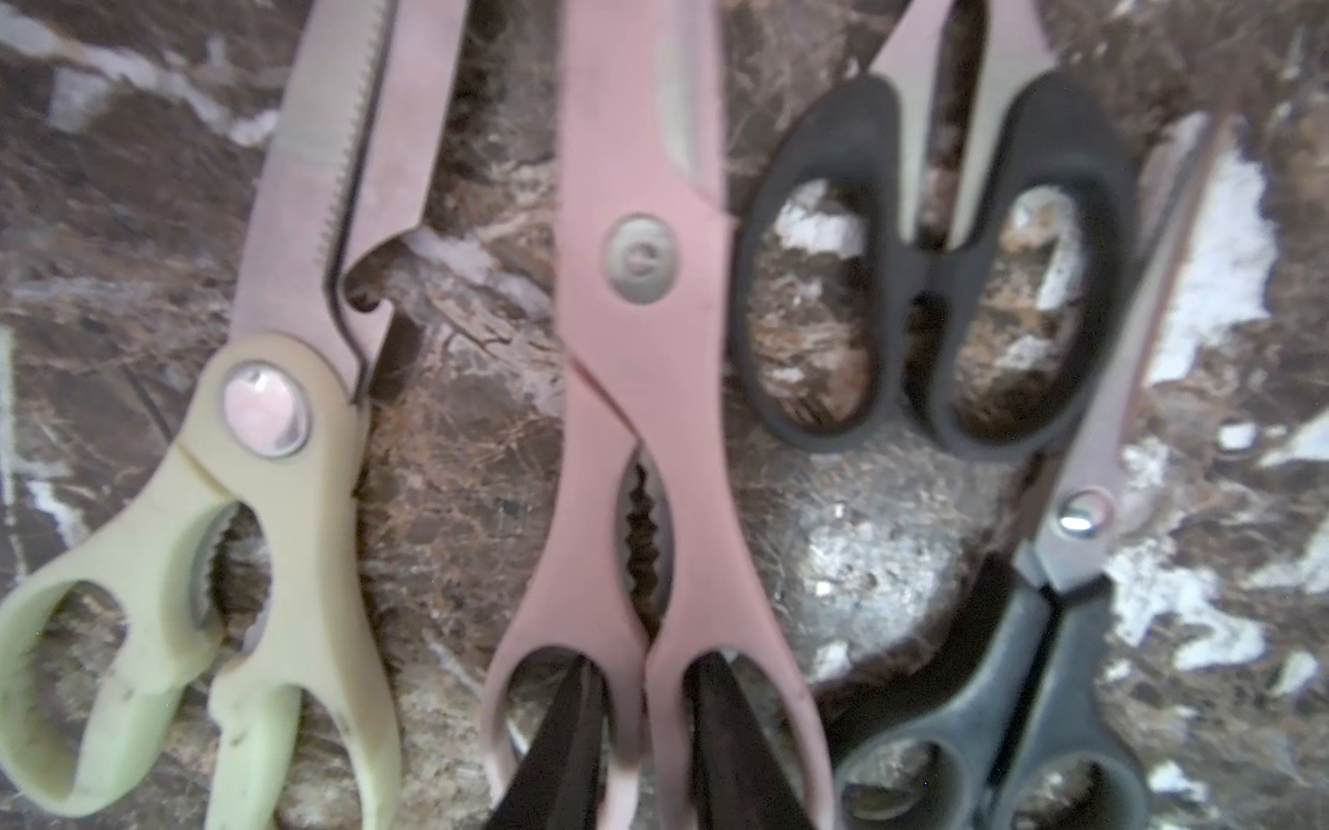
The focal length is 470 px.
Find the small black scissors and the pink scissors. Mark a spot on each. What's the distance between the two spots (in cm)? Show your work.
Small black scissors: at (1045, 136), depth: about 6.3 cm
Pink scissors: at (644, 229), depth: about 6.7 cm
Difference in the image plane: about 5.6 cm
Depth difference = 6.7 - 6.3 = 0.4 cm
Straight-line distance = sqrt(difference in the image plane^2 + depth difference^2) = sqrt(5.6^2 + 0.4^2) = 5.6 cm
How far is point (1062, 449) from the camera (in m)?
0.076
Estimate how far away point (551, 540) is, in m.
0.079
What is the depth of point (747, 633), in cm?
7.9
